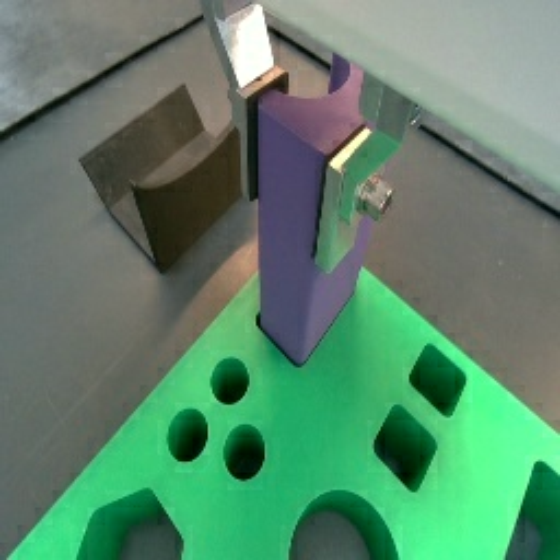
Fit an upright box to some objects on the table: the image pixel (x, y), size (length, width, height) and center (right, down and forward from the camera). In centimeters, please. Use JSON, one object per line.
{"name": "dark brown plastic bracket", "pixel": [165, 178], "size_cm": [11.5, 10.3, 6.9], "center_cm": [-9.6, -8.1, 29.8]}

